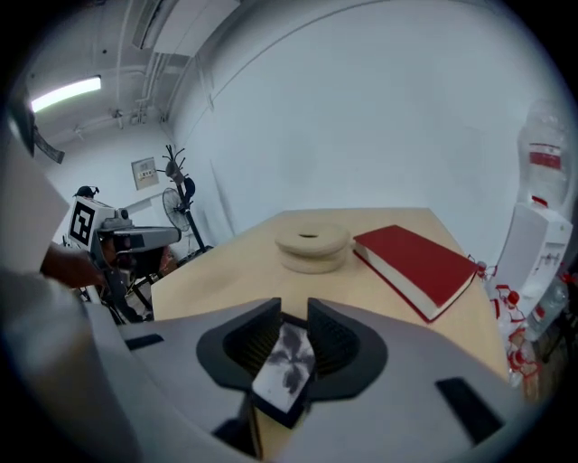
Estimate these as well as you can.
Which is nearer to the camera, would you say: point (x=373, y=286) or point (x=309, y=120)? point (x=373, y=286)
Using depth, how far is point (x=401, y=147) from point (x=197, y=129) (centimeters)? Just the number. 225.0
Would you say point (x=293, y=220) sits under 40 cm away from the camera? No.
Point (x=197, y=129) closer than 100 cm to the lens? No.
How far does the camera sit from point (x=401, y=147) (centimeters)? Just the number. 50.9
